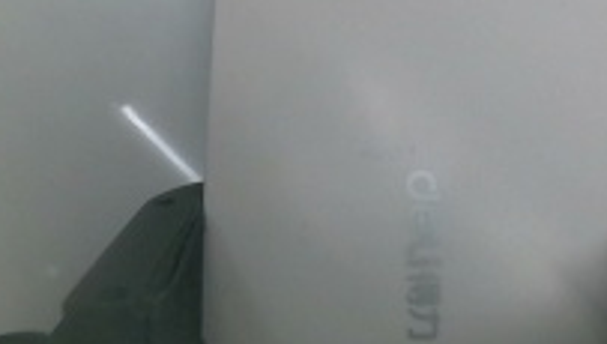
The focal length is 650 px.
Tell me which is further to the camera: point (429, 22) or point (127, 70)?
point (127, 70)

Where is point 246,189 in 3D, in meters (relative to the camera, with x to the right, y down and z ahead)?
(-0.007, 0.002, 0.087)

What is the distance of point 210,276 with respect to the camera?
86mm

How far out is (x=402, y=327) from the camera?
0.267 feet

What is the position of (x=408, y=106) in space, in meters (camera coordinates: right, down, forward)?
(0.014, -0.009, 0.086)

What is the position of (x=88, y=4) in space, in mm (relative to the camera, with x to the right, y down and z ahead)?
(-42, -33, 131)

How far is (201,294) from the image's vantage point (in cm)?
8.6

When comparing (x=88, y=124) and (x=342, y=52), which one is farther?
(x=88, y=124)

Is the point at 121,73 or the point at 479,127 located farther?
the point at 121,73

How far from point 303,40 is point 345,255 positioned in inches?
1.17

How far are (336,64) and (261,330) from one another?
0.120 feet

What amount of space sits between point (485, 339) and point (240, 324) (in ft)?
0.10

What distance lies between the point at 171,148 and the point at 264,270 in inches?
1.85

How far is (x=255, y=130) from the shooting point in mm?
88

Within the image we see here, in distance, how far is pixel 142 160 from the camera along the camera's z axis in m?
0.12

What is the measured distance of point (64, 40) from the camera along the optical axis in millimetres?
130

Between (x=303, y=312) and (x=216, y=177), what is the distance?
0.069 feet

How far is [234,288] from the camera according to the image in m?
0.09

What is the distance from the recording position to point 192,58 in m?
0.13

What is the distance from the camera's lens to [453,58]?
0.09 meters

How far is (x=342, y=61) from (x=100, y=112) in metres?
0.06
